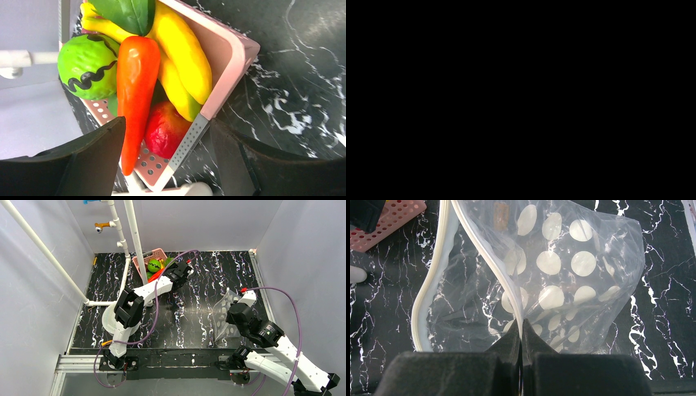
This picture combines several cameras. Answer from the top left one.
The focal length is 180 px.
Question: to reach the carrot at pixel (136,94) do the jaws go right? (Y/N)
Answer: N.

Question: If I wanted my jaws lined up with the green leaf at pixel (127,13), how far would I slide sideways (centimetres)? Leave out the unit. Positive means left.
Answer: 3.7

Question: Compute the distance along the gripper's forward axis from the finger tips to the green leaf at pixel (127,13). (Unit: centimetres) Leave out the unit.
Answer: 8.2

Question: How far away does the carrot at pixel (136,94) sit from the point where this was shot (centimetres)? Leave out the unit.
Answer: 17.7

